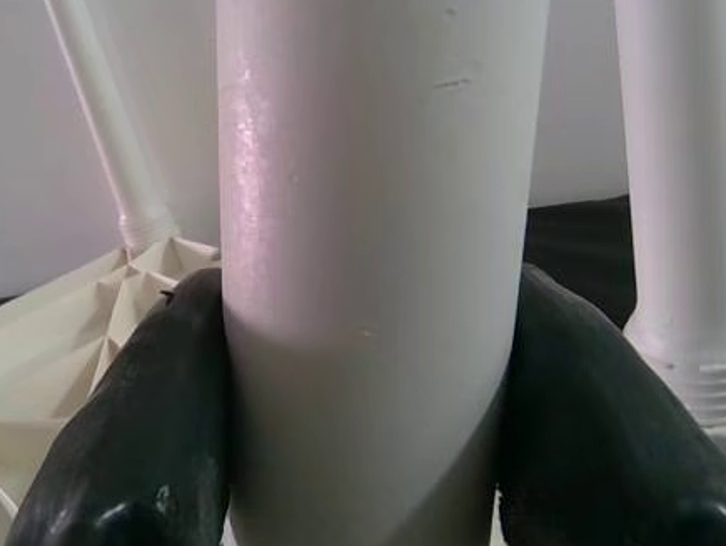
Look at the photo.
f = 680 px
* **depth reading for the spot at (131, 408):** 62 millimeters
* **Euclidean the spot at (276, 431)–the spot at (361, 433):** 10 millimeters
* **camera depth of the spot at (276, 431):** 73 millimeters
